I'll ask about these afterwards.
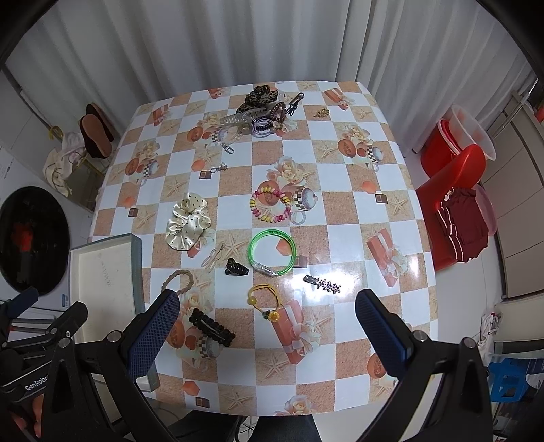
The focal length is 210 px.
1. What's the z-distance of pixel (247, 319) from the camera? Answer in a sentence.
From the look of it, pixel (247, 319) is 31.1 centimetres from the camera.
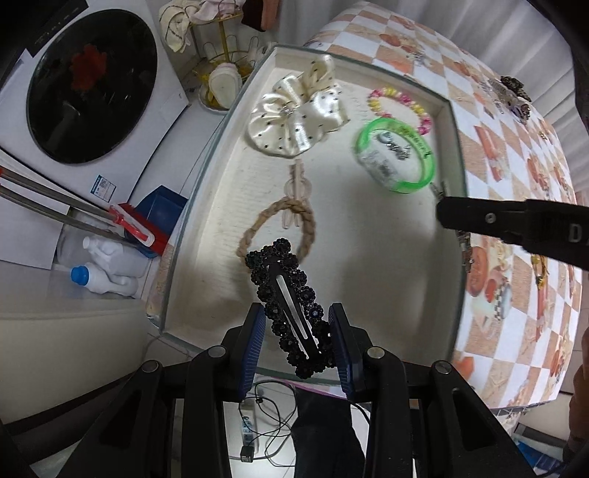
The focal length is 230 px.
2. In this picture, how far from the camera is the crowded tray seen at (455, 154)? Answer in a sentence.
From where the picture was taken, the crowded tray seen at (455, 154) is about 17.1 centimetres away.
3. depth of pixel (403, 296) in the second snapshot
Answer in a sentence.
Measured from the camera, pixel (403, 296) in the second snapshot is 16.8 centimetres away.
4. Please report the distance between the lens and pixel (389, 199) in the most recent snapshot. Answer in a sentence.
From where the picture was taken, pixel (389, 199) in the most recent snapshot is about 17.9 centimetres away.
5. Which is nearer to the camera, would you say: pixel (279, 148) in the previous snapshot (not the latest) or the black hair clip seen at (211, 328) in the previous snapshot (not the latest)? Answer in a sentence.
Between pixel (279, 148) in the previous snapshot (not the latest) and the black hair clip seen at (211, 328) in the previous snapshot (not the latest), the one closer to the camera is the black hair clip seen at (211, 328) in the previous snapshot (not the latest).
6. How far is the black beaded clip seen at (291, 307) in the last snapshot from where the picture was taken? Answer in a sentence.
The black beaded clip seen at (291, 307) in the last snapshot sits 11.9 centimetres from the camera.
